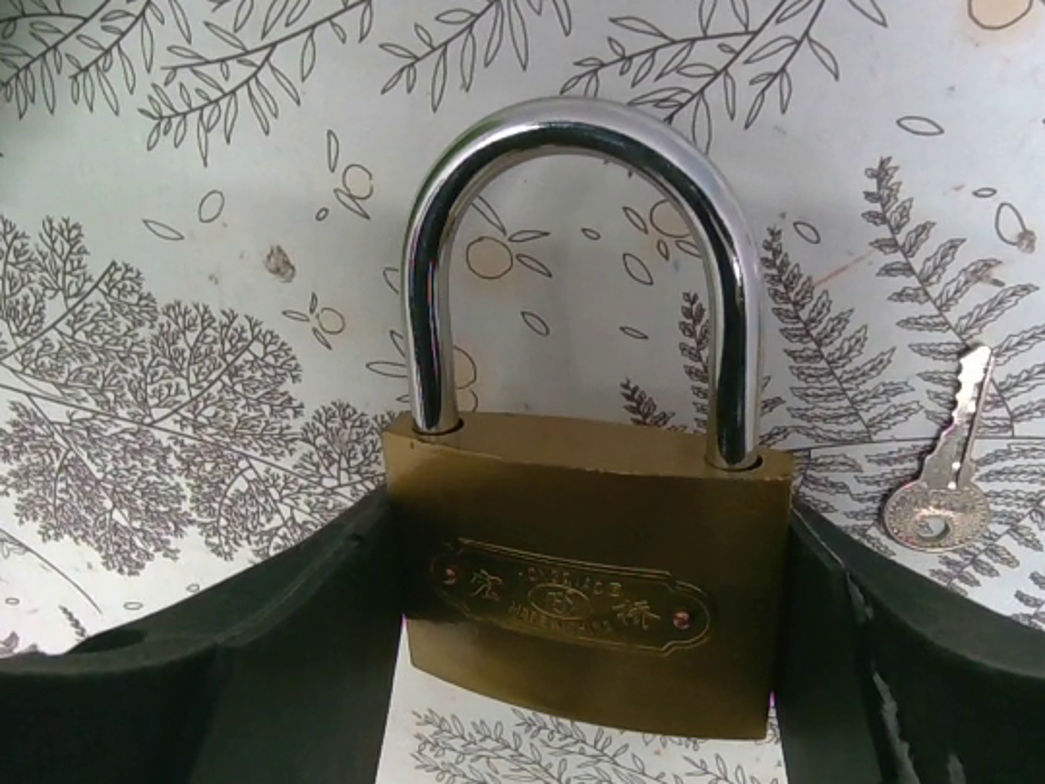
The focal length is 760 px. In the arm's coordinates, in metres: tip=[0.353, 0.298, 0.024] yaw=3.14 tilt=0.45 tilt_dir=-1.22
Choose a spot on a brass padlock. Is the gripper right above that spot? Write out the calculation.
Brass padlock: pixel (585, 581)
Spot straight below the gripper: (587, 503)
Error right in the picture ≈ 0.004 m
Error up in the picture ≈ 0.004 m
Picture right, in the arm's axes = (cos(yaw), sin(yaw)) = (cos(3.14), sin(3.14)) = (-1.000, 0.002)
Picture up, in the arm's axes = (-sin(yaw), cos(yaw)) = (-0.002, -1.000)
Move = error right × picture right + error up × picture up = 0.004 × (-1.000, 0.002) + 0.004 × (-0.002, -1.000) = (-0.004, -0.004) m
New position = tip + move = (0.353, 0.298) + (-0.004, -0.004) = (0.349, 0.294) m
Distance to move = √((-0.004)² + (-0.004)²) = 0.006 m
Lined up (within 0.02 m)? 0.006 < 0.02, so yes
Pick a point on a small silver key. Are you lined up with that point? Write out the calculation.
Small silver key: pixel (937, 494)
Spot straight below the gripper: (587, 503)
Error right in the picture ≈ 0.066 m
Error up in the picture ≈ 0.004 m
Picture right, in the arm's axes = (cos(yaw), sin(yaw)) = (cos(3.14), sin(3.14)) = (-1.000, 0.002)
Picture up, in the arm's axes = (-sin(yaw), cos(yaw)) = (-0.002, -1.000)
Move = error right × picture right + error up × picture up = 0.066 × (-1.000, 0.002) + 0.004 × (-0.002, -1.000) = (-0.066, -0.004) m
New position = tip + move = (0.353, 0.298) + (-0.066, -0.004) = (0.287, 0.294) m
Distance to move = √((-0.066)² + (-0.004)²) = 0.066 m
Lined up (within 0.02 m)? 0.066 ≥ 0.02, so no
